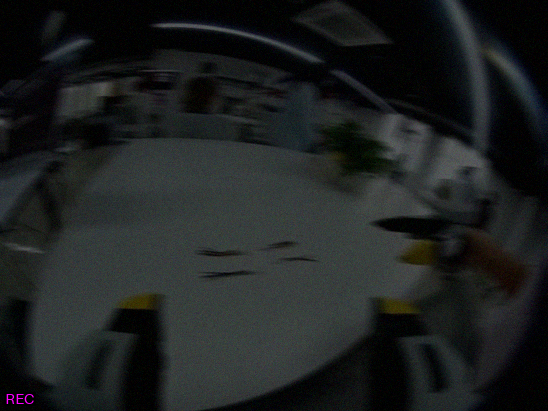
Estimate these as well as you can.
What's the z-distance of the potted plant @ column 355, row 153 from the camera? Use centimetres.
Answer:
74.7cm
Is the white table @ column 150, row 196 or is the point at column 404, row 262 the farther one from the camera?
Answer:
the white table @ column 150, row 196
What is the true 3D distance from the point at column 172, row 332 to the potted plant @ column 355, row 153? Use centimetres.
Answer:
86.0cm
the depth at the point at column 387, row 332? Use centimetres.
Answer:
6.0cm
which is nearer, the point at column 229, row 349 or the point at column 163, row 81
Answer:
the point at column 229, row 349
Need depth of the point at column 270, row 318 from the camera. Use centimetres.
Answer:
23.1cm
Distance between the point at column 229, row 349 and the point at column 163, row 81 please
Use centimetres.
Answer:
377.4cm
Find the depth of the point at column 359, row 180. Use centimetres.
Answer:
77.7cm
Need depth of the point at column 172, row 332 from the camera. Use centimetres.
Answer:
16.7cm
